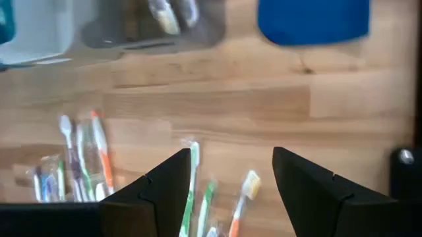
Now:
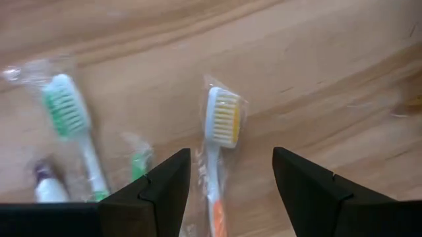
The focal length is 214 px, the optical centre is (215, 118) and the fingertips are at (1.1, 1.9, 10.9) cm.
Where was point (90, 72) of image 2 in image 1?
[206, 144]
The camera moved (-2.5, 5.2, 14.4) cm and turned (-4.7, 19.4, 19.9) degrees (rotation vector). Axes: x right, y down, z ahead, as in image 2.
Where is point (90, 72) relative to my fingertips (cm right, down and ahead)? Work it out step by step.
In image 1: (206, 144)
Lens distortion: small
Without the rotation = (206, 144) rotated by (4.7, -19.4, -19.9) degrees = (139, 142)
Parallax in y = 142 - 72 = 70 px
Pixels from centre = 142 - 118 = 24 px
Depth = (focal length * move down - pixels from centre * move ahead) / parallax = (214 * 5.2 - 24 * 14.4) / 70 = (1112.8 - 345.6) / 70 = 767.2 / 70 = 11.0 cm
Right of the camera = (x - centre x) * depth / focal length = (90 - 215) * 11.0 / 214 = -6.4 cm
Down from the camera = (y - centre y) * depth / focal length = (72 - 118) * 11.0 / 214 = -2.4 cm
From the fingertips = (right, down, depth) - fingertips = (-6.4, -2.4, 11.0) - (1.1, 1.9, 10.9) = (-7.5, -4.3, 0.1) cm
Between the fingers? no
